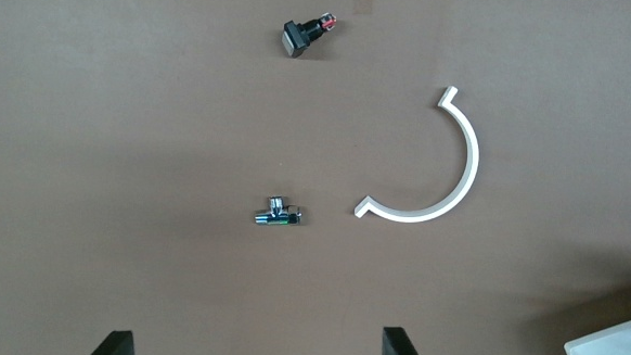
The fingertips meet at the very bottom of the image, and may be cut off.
For alignment with the black switch at (299, 33), how much vertical motion in the tool frame does the gripper need?
(A) 7.9 in up
(B) 7.9 in down
(A)
Which direction and how far sideways to align the fingertips with the black switch at (299, 33)?
(A) 0.9 in to the left
(B) 0.9 in to the right
(B)
With 10 in more along my pointing direction, would I still be short of the metal fitting at (280, 213)?
(A) Yes
(B) No
(A)
What depth would a depth sensor at the camera report for the black switch at (299, 33)?
(A) 9.3 in
(B) 18.8 in
(B)
